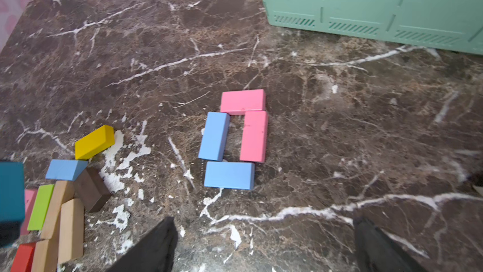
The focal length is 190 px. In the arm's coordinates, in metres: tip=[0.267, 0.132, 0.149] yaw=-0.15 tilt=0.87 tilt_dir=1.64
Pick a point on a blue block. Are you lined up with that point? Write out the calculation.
Blue block: at (225, 174)
Where the gripper would land if it went straight down: (294, 213)
Gap right in the picture ≈ -0.082 m
Gap up in the picture ≈ 0.039 m
Picture right, in the arm's axes = (cos(yaw), sin(yaw)) = (cos(-0.15), sin(-0.15)) = (0.989, -0.149)
Picture up, in the arm's axes = (-sin(yaw), cos(yaw)) = (0.149, 0.989)
Move = gap right × picture right + gap up × picture up = -0.082 × (0.989, -0.149) + 0.039 × (0.149, 0.989) = (-0.075, 0.051) m
Target = tip + move = (0.267, 0.132) + (-0.075, 0.051) = (0.192, 0.183) m
Distance to move = √((-0.075)² + 0.051²) = 0.091 m
Lined up (within 0.02 m)? 0.091 ≥ 0.02, so no
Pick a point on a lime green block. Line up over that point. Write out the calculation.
Lime green block: at (37, 218)
Where the gripper would land if it went straight down: (294, 213)
Gap right in the picture ≈ -0.384 m
Gap up in the picture ≈ -0.016 m
Picture right, in the arm's axes = (cos(yaw), sin(yaw)) = (cos(-0.15), sin(-0.15)) = (0.989, -0.149)
Picture up, in the arm's axes = (-sin(yaw), cos(yaw)) = (0.149, 0.989)
Move = gap right × picture right + gap up × picture up = -0.384 × (0.989, -0.149) + (-0.016) × (0.149, 0.989) = (-0.382, 0.041) m
Target = tip + move = (0.267, 0.132) + (-0.382, 0.041) = (-0.115, 0.173) m
Distance to move = √((-0.382)² + 0.041²) = 0.384 m
Lined up already (within 0.02 m)? 0.384 ≥ 0.02, so no
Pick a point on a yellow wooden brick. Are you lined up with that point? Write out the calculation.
Yellow wooden brick: at (98, 140)
Where the gripper would land if it went straight down: (294, 213)
Gap right in the picture ≈ -0.304 m
Gap up in the picture ≈ 0.092 m
Picture right, in the arm's axes = (cos(yaw), sin(yaw)) = (cos(-0.15), sin(-0.15)) = (0.989, -0.149)
Picture up, in the arm's axes = (-sin(yaw), cos(yaw)) = (0.149, 0.989)
Move = gap right × picture right + gap up × picture up = -0.304 × (0.989, -0.149) + 0.092 × (0.149, 0.989) = (-0.287, 0.136) m
Target = tip + move = (0.267, 0.132) + (-0.287, 0.136) = (-0.020, 0.268) m
Distance to move = √((-0.287)² + 0.136²) = 0.318 m
Lined up (within 0.02 m)? 0.318 ≥ 0.02, so no
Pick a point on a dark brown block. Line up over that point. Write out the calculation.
Dark brown block: at (94, 193)
Where the gripper would land if it went straight down: (294, 213)
Gap right in the picture ≈ -0.285 m
Gap up in the picture ≈ 0.018 m
Picture right, in the arm's axes = (cos(yaw), sin(yaw)) = (cos(-0.15), sin(-0.15)) = (0.989, -0.149)
Picture up, in the arm's axes = (-sin(yaw), cos(yaw)) = (0.149, 0.989)
Move = gap right × picture right + gap up × picture up = -0.285 × (0.989, -0.149) + 0.018 × (0.149, 0.989) = (-0.279, 0.060) m
Target = tip + move = (0.267, 0.132) + (-0.279, 0.060) = (-0.012, 0.192) m
Distance to move = √((-0.279)² + 0.060²) = 0.285 m
Lined up already (within 0.02 m)? 0.285 ≥ 0.02, so no
